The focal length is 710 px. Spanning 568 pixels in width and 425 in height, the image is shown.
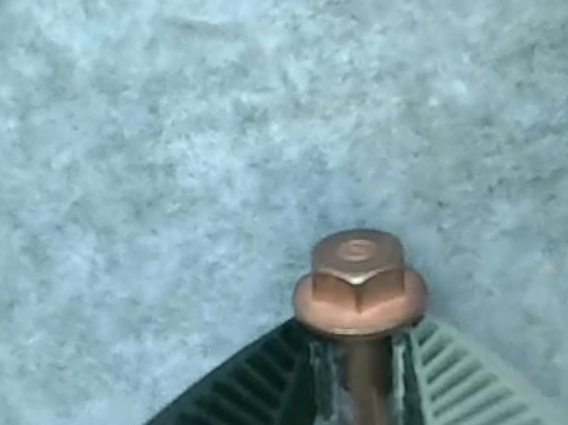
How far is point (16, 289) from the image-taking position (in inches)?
4.91

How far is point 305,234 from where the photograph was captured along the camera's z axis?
11.4cm

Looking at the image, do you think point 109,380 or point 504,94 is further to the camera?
point 109,380

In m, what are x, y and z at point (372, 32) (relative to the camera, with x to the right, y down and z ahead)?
(0.013, -0.026, 0.101)

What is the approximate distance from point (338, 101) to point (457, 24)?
0.02 metres

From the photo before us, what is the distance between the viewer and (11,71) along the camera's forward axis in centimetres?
11.1

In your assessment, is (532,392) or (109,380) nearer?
(532,392)

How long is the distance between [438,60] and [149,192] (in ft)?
0.16

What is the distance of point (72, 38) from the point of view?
10.8 centimetres

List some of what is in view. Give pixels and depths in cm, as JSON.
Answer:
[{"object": "copper bolt", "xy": [361, 314], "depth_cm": 10.5}]

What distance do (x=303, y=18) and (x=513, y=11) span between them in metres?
0.03

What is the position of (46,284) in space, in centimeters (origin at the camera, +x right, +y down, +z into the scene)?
(-3.9, 1.2, 12.4)

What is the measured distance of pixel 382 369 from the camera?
0.11 m

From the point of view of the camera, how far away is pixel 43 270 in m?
0.12

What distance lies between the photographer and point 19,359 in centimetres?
13.0

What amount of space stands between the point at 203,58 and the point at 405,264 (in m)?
0.04

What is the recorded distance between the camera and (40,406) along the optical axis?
5.26 inches

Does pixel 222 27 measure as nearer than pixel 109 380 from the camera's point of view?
Yes
